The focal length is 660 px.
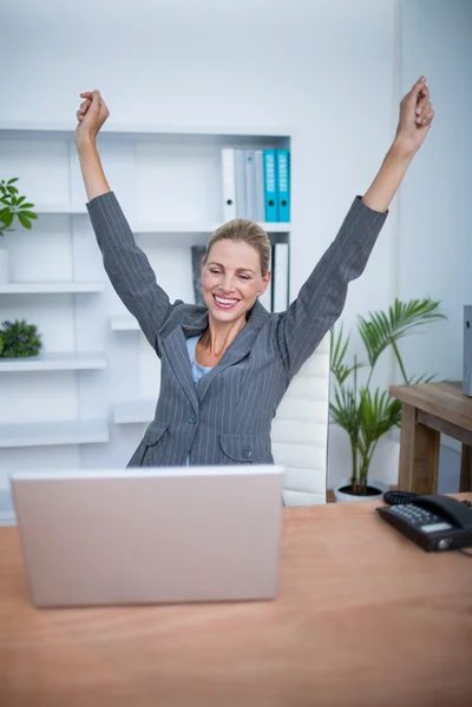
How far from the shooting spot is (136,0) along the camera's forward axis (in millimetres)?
3053

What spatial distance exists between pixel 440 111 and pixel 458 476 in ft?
6.10

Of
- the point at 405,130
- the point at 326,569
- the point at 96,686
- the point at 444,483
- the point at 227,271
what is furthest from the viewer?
the point at 444,483

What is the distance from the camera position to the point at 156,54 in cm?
310

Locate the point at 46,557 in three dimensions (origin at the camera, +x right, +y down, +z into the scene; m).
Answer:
(-0.25, 0.27, 0.86)

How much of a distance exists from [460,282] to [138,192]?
1693 mm

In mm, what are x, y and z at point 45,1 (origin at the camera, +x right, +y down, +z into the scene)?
(-865, -1598, 2986)

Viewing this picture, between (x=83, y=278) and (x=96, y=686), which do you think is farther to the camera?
(x=83, y=278)

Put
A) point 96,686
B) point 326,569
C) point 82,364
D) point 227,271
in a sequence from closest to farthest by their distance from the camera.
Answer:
point 96,686 < point 326,569 < point 227,271 < point 82,364

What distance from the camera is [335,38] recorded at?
324 cm

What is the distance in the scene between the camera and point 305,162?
10.8ft

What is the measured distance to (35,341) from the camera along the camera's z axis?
304 centimetres

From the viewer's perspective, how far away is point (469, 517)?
114 cm

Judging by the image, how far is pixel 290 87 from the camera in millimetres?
3250

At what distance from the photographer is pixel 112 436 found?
3266 millimetres

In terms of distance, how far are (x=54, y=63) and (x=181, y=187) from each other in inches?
31.2

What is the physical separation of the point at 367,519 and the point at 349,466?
2360 millimetres

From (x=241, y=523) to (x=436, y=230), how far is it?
2865 millimetres

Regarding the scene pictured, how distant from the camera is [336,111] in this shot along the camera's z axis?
10.8 ft

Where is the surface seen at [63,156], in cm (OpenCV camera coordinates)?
(-81, -92, 307)

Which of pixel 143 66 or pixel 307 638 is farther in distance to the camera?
pixel 143 66

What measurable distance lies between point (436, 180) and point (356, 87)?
0.62m

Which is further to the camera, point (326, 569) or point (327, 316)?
point (327, 316)
